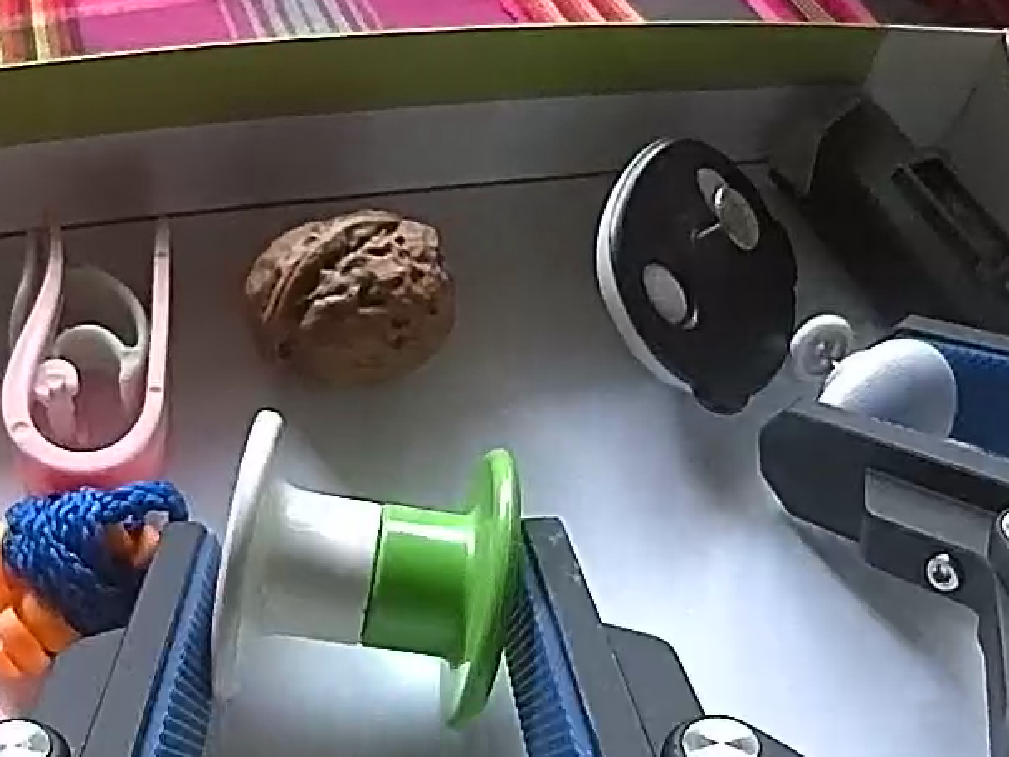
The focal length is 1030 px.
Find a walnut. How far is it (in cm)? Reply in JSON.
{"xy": [346, 296], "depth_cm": 13.5}
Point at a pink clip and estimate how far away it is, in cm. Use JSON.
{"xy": [88, 356], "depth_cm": 13.6}
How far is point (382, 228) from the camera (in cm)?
14.5
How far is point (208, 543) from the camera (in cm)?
11.4
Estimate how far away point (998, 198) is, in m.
0.191
